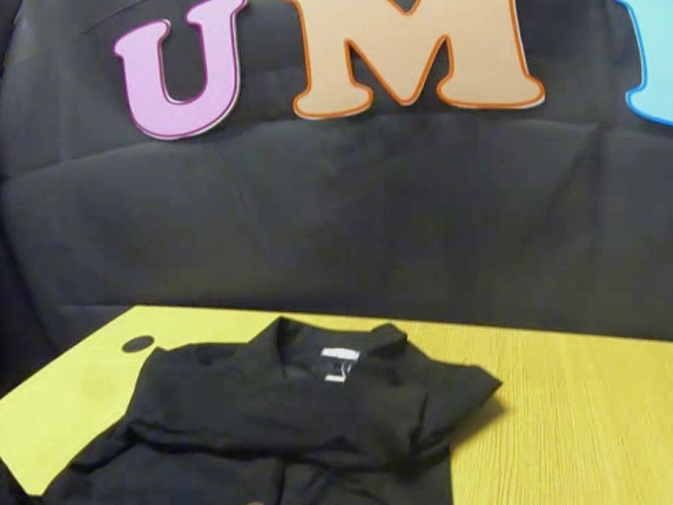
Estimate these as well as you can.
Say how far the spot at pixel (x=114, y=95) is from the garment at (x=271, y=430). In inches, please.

29.9 in

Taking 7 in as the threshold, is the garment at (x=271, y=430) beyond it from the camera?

yes

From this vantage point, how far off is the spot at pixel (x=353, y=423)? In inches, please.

12.3 in

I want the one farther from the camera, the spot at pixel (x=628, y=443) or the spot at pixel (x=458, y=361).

the spot at pixel (x=458, y=361)

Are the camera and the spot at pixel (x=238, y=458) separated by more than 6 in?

yes

